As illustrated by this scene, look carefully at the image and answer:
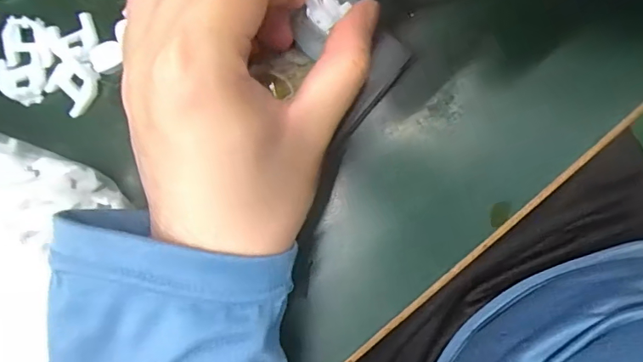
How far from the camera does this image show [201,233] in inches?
6.37

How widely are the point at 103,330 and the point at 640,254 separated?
1.258 feet

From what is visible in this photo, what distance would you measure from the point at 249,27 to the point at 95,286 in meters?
0.11

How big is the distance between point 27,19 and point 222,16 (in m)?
0.15

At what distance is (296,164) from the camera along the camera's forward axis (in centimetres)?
17.0

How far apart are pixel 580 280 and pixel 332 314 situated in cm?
19.3

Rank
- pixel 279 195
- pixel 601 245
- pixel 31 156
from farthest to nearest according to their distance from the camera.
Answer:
1. pixel 601 245
2. pixel 31 156
3. pixel 279 195

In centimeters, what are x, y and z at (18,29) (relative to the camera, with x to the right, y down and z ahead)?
(-14.7, -7.3, 23.5)

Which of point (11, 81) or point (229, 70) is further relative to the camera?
point (11, 81)

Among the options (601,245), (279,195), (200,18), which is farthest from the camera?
(601,245)

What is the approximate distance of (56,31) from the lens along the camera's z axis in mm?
239

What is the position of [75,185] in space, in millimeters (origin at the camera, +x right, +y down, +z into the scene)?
(-120, 2, 235)

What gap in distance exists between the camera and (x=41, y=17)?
0.782 feet

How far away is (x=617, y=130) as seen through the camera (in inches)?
8.70

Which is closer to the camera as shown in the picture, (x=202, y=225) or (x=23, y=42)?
(x=202, y=225)

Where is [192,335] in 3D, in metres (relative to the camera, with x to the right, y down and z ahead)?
(-0.045, 0.054, 0.164)

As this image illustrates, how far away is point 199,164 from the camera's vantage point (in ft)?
0.50

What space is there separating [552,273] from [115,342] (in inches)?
12.75

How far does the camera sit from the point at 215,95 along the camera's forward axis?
0.14 m

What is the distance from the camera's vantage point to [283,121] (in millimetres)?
166

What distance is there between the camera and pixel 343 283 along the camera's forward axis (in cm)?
31.0

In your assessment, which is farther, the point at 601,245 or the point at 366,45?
the point at 601,245

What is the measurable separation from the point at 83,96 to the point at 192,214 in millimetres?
120
